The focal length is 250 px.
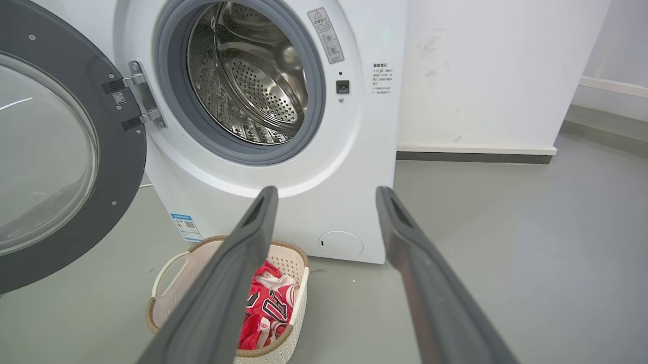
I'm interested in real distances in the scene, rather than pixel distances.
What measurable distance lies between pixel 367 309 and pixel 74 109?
27.84 inches

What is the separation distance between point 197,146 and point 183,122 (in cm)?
6.0

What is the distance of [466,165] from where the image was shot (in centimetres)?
105.8

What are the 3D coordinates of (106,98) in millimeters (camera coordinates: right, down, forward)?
(-395, -150, 445)

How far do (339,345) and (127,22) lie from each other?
769 millimetres

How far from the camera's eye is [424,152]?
1087 millimetres

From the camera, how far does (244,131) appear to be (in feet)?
2.358

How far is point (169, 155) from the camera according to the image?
0.587m

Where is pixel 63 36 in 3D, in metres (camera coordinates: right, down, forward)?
(-0.415, -0.230, 0.375)

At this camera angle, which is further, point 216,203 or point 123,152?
point 216,203

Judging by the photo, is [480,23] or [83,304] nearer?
[83,304]

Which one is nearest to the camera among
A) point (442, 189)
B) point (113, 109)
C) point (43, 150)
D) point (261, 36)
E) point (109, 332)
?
point (43, 150)

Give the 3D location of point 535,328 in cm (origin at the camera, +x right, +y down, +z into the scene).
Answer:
(47.0, 32.9, 52.1)

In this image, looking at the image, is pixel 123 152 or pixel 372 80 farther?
pixel 123 152

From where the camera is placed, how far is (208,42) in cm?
75.1

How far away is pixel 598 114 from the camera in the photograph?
47.35 inches

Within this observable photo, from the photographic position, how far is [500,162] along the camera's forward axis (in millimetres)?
1046

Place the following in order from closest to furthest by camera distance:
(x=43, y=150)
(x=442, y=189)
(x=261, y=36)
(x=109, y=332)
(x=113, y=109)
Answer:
1. (x=43, y=150)
2. (x=113, y=109)
3. (x=109, y=332)
4. (x=261, y=36)
5. (x=442, y=189)

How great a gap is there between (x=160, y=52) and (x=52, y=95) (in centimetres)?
18.6

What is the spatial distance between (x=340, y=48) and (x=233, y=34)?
552 millimetres

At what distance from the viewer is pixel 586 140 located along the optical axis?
1.142m

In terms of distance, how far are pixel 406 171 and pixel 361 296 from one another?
2.013ft

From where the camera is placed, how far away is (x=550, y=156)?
0.995 metres
